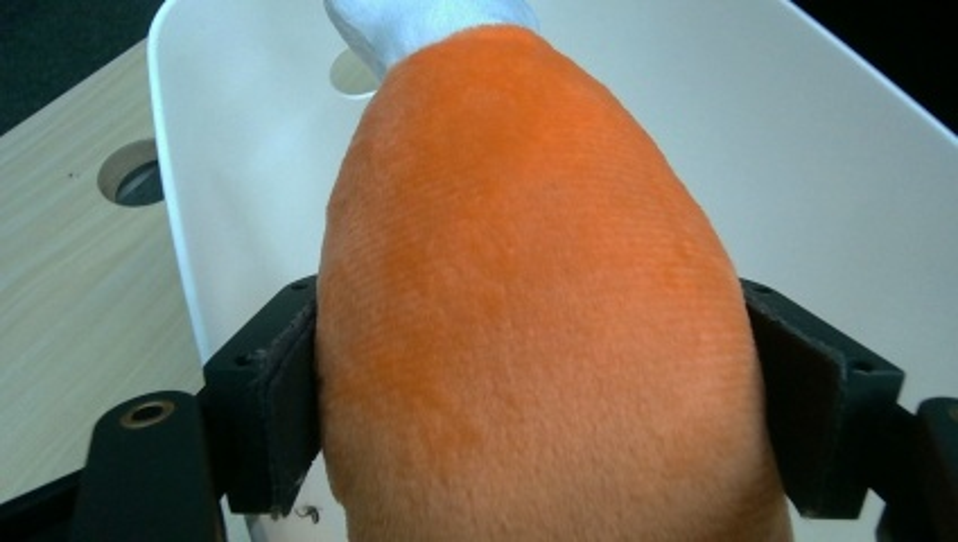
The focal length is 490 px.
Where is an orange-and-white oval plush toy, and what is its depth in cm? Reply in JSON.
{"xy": [543, 407], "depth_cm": 6.0}
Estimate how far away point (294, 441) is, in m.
0.072
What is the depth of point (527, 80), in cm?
7.7
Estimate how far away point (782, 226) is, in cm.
19.1
